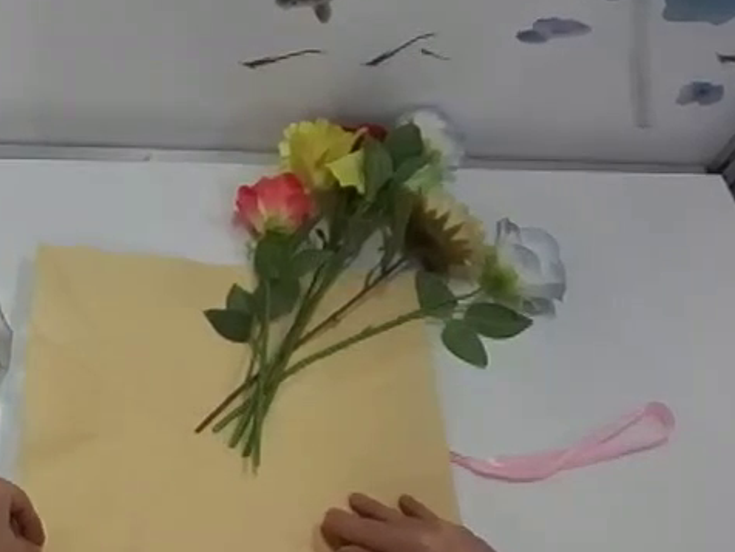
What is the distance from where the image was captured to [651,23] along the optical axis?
0.920 metres

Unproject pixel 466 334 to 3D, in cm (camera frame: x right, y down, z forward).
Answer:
(8.7, 5.5, 82.9)

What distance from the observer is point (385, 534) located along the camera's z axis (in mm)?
620

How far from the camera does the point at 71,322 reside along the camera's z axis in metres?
0.700

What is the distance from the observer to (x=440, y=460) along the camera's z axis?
742mm

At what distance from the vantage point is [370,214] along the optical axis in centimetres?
83.2

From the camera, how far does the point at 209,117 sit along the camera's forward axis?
0.890 m

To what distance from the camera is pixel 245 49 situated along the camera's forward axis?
841 millimetres

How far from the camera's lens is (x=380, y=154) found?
84.1 cm

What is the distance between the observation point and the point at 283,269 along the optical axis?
79.1 cm

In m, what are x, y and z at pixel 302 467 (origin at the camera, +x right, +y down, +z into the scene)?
(-0.052, 0.160, 0.700)

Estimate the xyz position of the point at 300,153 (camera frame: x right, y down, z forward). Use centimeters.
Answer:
(-6.6, -12.2, 83.9)
